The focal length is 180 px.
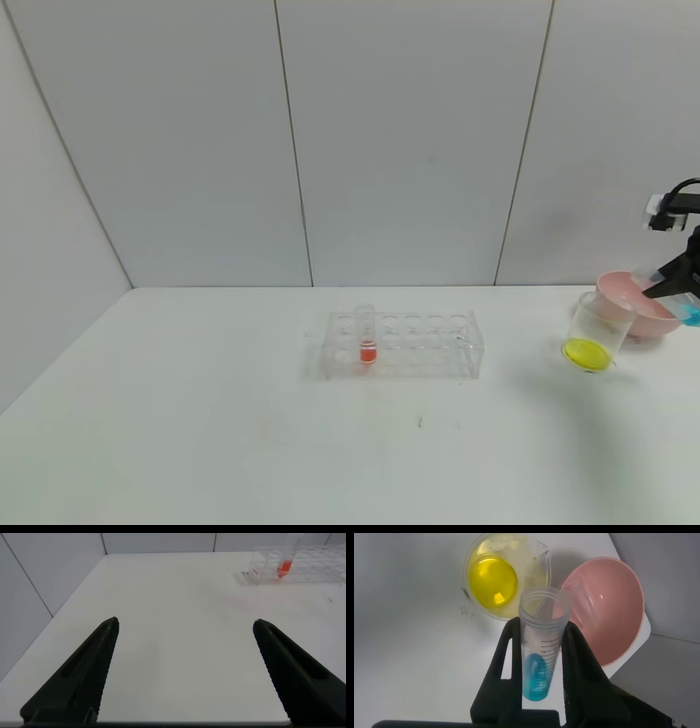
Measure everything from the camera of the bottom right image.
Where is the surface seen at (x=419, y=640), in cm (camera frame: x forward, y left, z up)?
(23.7, 14.5, -1.1)

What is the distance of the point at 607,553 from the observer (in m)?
0.30

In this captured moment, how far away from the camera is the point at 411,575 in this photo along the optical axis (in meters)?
0.22

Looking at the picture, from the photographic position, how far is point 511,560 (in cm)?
25.2

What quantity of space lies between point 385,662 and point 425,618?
0.252 feet

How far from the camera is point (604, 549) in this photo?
0.987 ft

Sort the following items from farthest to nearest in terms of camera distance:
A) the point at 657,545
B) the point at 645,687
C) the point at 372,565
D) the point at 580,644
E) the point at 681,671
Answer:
the point at 645,687 → the point at 681,671 → the point at 657,545 → the point at 372,565 → the point at 580,644

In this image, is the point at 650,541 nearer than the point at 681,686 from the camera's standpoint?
Yes

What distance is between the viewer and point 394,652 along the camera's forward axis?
23.0cm

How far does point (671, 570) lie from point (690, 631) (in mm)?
129

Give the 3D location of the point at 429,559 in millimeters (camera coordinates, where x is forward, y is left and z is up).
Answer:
(224, 123, 94)

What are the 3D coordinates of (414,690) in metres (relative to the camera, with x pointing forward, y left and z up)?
(0.246, 0.158, -0.083)

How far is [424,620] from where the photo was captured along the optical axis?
23.5 cm

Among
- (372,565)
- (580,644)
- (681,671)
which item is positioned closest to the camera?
(580,644)

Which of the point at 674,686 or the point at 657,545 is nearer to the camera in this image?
the point at 657,545

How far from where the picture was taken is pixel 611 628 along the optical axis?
29.1 centimetres

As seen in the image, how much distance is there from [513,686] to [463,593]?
0.20 m

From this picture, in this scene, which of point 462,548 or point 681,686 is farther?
point 681,686

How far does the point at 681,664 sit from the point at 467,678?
450mm

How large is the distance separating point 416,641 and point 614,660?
27.9 cm

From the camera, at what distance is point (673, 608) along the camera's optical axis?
0.31 m

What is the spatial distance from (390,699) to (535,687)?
0.22 m

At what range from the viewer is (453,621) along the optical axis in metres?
0.25
